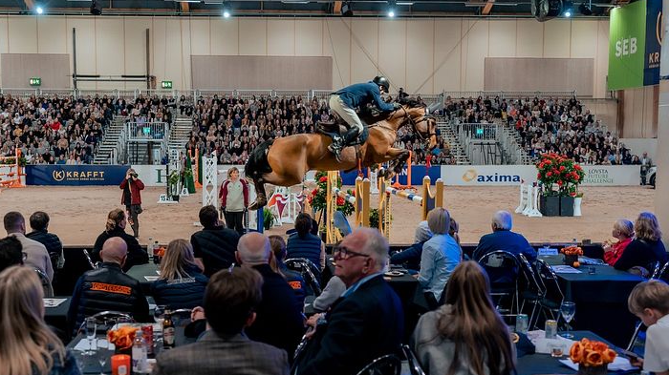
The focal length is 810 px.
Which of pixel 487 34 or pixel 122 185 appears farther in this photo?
pixel 487 34

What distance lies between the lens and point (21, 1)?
33.6 metres

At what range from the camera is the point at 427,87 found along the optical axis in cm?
3479

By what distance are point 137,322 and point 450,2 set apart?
27921 mm

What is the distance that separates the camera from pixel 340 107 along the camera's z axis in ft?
32.8

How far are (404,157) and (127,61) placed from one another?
25619 millimetres

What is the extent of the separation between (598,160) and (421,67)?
8.73 metres

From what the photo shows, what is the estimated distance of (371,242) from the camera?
12.1 feet

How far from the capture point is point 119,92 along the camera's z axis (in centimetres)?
3387

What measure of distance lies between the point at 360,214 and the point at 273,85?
2412 cm

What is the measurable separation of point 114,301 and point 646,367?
10.4 feet

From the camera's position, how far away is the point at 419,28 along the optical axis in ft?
113

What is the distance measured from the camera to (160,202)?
21343 mm

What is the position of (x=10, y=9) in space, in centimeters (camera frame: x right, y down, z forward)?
(-1335, -737, 3359)

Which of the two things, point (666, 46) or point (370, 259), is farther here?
point (666, 46)

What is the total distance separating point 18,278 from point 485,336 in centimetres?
184

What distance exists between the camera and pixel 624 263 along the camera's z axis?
7.32 m

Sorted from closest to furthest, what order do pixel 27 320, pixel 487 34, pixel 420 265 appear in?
pixel 27 320 → pixel 420 265 → pixel 487 34

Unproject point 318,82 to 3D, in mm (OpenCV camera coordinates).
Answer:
(-670, -4467, 34530)

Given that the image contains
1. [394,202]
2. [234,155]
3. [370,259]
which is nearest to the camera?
[370,259]

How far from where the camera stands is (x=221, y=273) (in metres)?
2.88

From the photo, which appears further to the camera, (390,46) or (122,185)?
(390,46)

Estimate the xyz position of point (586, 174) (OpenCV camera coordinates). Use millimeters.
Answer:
(8870, -471, 28566)
